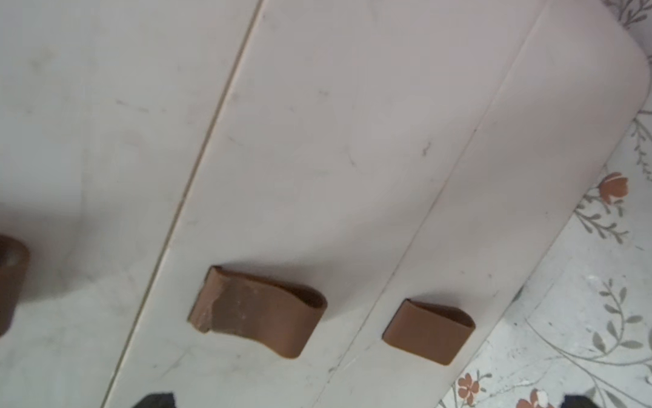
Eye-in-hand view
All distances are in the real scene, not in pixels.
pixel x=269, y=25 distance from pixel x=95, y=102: 4.0 centimetres
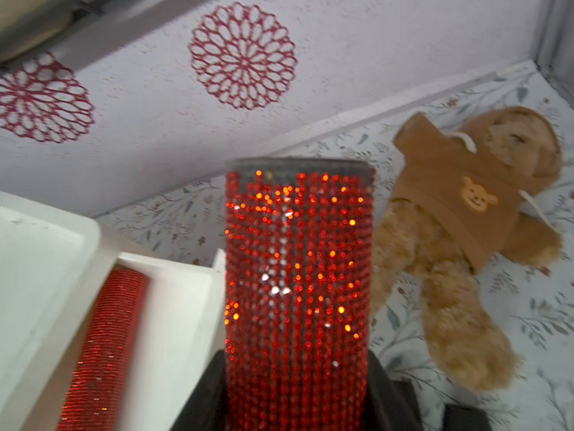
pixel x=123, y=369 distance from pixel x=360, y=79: 50.5 centimetres
